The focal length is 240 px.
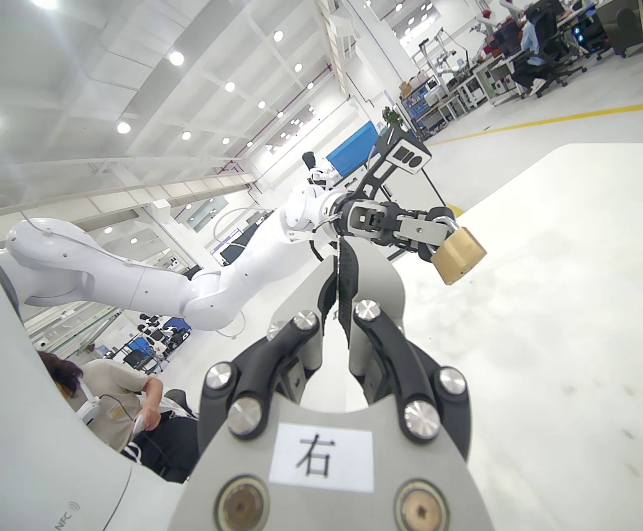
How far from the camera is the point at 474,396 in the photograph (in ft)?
0.811

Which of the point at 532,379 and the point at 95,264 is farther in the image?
the point at 95,264

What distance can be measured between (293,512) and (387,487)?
0.069 ft

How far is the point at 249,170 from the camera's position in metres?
6.900

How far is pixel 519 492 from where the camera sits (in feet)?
0.529

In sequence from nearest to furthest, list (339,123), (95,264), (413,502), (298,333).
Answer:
(413,502) → (298,333) → (95,264) → (339,123)

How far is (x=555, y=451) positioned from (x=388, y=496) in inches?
9.02

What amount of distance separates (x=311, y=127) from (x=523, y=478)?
695.0 centimetres

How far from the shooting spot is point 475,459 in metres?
0.202

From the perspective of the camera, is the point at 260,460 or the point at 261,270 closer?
the point at 260,460

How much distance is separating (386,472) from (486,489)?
230mm

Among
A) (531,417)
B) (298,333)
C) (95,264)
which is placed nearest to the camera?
(298,333)

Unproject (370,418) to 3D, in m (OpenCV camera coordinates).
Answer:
(0.013, 0.044, 0.063)

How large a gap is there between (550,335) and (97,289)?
25.60 inches

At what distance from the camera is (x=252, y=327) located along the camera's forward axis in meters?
3.466

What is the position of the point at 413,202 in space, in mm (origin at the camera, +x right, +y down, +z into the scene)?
(681, -371, 1774)

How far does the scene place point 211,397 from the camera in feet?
0.231

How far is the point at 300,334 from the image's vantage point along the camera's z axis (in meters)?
0.088

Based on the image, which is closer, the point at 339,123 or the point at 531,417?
the point at 531,417

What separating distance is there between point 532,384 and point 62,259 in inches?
25.36

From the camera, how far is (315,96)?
241.35 inches

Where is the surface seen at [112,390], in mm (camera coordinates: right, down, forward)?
(-929, 609, 983)

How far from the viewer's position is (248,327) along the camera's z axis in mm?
3530
